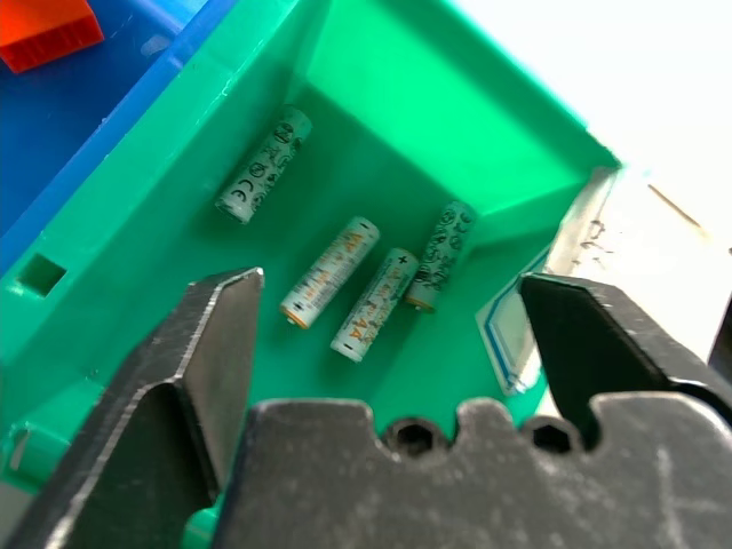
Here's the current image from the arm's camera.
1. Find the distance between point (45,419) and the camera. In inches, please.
4.6 inches
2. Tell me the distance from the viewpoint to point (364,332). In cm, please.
21.9 centimeters
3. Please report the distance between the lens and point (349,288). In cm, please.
23.2 centimeters
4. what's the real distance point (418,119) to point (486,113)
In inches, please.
1.5 inches
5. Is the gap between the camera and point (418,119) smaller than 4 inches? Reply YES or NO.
NO
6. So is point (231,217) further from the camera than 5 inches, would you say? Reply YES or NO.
YES
